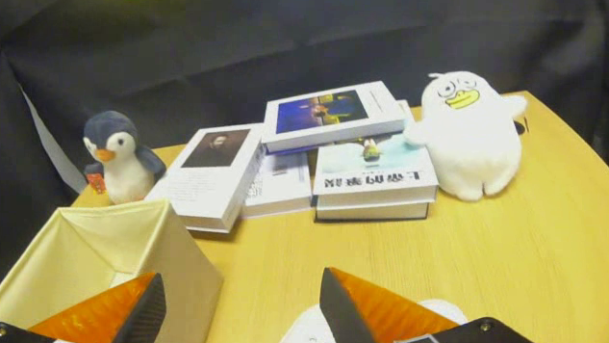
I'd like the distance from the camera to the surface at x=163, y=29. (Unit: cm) 67.7 cm
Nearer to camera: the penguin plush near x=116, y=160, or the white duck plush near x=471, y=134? the white duck plush
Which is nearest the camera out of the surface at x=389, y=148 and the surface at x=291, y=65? the surface at x=389, y=148
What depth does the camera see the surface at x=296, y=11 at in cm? 65.3 cm
